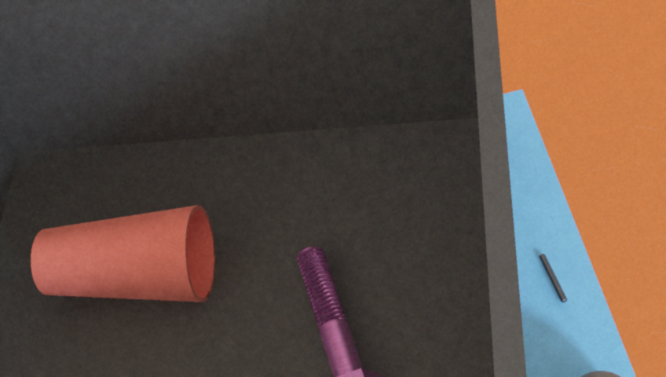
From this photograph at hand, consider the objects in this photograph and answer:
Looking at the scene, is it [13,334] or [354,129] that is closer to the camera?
[13,334]

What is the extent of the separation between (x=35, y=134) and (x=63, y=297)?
14.4 cm

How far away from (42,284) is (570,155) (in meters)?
0.985

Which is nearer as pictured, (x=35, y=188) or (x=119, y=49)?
(x=119, y=49)

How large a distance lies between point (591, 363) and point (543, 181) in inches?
5.57

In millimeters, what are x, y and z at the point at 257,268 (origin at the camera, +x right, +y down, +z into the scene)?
(-54, 57, 666)

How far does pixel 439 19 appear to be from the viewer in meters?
0.618

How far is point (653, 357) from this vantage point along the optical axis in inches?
48.84

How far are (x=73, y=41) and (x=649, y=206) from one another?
0.974 meters

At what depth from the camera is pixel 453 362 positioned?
60.2cm

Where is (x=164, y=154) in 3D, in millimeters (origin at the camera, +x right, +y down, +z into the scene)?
(-134, -27, 738)

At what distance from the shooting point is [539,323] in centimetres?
60.9

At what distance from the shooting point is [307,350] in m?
0.624

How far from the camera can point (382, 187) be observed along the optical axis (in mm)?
686

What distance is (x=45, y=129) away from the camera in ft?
2.420

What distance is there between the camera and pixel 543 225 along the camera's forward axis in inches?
25.55

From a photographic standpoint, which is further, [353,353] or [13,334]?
[13,334]
